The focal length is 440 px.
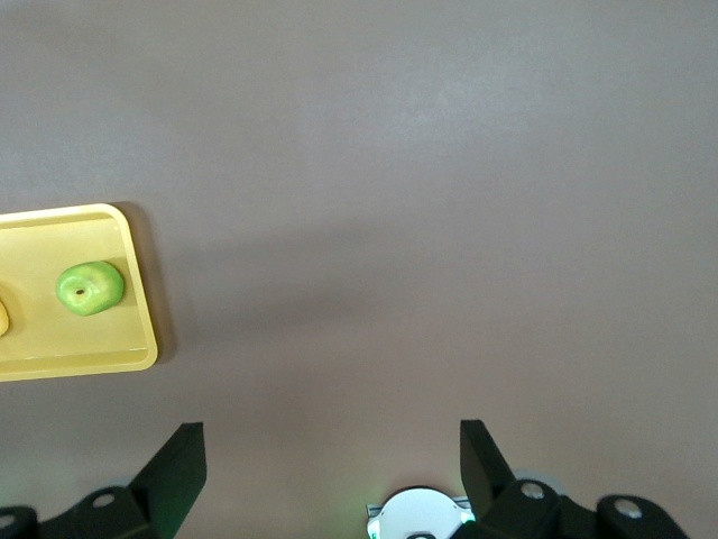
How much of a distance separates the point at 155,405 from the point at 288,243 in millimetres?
375

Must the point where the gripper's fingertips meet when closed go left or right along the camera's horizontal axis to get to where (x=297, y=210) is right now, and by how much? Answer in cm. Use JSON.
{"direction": "left", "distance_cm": 8.3}

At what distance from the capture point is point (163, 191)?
0.643 m

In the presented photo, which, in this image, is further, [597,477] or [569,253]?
[597,477]

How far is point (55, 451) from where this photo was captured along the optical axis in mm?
775

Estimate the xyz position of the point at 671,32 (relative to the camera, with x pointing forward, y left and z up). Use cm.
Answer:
(55.3, -39.8, 30.7)

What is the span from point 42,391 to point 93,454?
143 mm

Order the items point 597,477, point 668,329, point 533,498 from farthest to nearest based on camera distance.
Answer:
point 597,477 > point 668,329 > point 533,498

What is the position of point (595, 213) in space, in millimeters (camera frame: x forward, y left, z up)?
(616, -333, 82)

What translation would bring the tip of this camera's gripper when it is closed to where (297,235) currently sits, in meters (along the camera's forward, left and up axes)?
(0.484, 0.084, 0.113)

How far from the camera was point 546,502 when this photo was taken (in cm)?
9.9

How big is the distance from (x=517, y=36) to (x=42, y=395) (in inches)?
37.05

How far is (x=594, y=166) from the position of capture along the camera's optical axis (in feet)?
1.971

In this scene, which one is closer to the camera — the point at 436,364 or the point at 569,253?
the point at 569,253

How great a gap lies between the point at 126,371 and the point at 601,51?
2.817 feet

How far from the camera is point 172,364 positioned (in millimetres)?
715

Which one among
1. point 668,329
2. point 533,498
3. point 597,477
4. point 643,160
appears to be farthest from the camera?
point 597,477

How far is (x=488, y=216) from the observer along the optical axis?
0.626m

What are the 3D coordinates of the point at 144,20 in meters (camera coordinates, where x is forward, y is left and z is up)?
(0.586, 0.296, 0.341)

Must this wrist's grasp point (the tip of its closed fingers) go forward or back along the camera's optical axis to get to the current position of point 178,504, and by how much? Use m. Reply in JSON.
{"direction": "back", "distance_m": 0.036}

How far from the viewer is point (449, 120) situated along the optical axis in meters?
0.597

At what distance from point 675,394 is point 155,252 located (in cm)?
84.5

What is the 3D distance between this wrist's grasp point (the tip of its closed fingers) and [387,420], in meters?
0.587

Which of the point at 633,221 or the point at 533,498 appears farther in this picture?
the point at 633,221

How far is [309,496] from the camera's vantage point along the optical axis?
0.766 m

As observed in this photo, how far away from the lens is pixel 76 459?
77.7cm

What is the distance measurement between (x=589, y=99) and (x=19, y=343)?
0.958 meters
